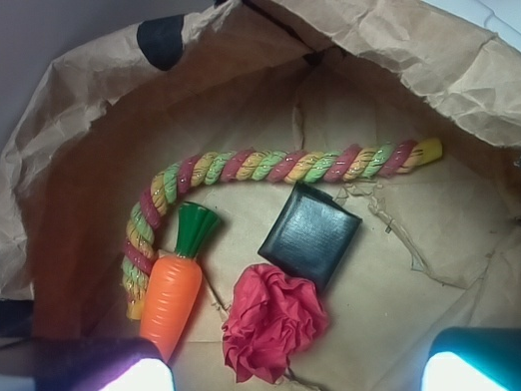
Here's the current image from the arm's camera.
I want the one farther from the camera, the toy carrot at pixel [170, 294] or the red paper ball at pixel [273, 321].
The toy carrot is more distant.
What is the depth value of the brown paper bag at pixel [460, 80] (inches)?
Its depth is about 3.6 inches.
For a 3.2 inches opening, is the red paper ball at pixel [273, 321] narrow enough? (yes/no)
Yes.
